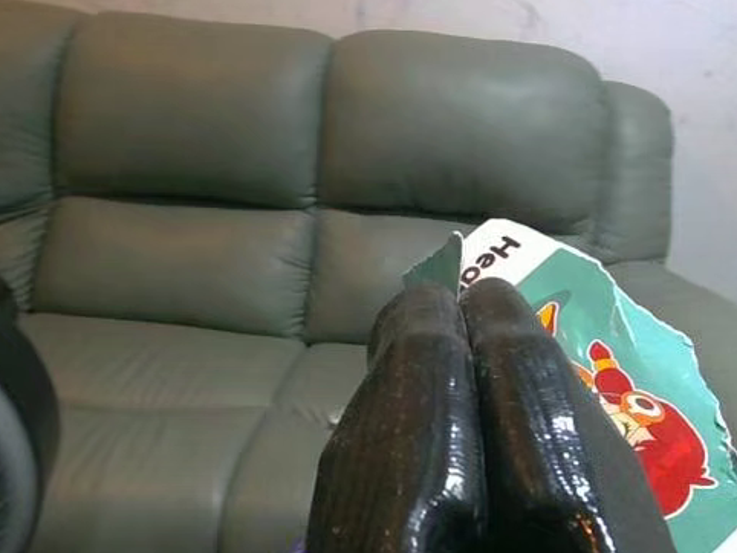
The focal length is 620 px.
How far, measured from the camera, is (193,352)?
103.3 cm

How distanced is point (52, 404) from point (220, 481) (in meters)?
0.355

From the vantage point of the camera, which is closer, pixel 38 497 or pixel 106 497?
pixel 38 497

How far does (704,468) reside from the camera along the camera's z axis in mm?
112

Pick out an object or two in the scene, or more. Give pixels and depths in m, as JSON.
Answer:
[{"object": "teal wrapper", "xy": [627, 397], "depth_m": 0.121}]

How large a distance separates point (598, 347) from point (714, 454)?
0.096 feet

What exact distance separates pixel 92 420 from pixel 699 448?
0.860m

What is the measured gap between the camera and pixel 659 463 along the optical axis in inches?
4.37

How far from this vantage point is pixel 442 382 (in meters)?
0.064

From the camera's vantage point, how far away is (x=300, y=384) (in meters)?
0.956

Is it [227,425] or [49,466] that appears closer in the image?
[49,466]

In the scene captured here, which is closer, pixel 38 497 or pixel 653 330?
pixel 653 330

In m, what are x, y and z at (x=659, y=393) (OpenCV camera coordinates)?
(0.059, 0.024, 0.122)

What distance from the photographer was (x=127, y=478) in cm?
74.5

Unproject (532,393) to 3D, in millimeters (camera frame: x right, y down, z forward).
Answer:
(17, 12, 63)

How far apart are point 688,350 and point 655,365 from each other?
0.011 metres

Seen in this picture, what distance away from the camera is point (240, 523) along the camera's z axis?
0.716 meters

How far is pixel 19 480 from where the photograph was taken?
379mm
